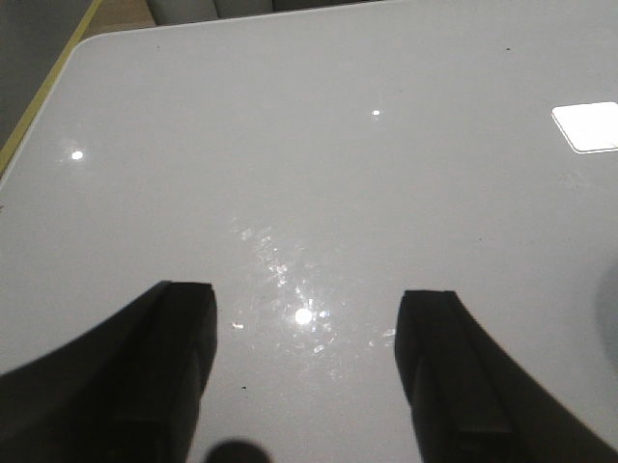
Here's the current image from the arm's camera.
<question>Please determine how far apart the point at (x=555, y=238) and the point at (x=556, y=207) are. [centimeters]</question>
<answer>Estimated: 3.7 centimeters.</answer>
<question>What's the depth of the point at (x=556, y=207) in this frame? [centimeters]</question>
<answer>It's about 43.9 centimeters away.</answer>
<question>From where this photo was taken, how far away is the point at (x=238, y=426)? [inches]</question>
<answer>That's 13.3 inches.</answer>
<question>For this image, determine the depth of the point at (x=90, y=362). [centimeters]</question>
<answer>It's about 7.7 centimeters away.</answer>
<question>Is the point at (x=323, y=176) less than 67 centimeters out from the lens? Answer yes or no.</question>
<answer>yes</answer>
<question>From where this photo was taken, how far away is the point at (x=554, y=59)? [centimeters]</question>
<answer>60.0 centimeters from the camera.</answer>
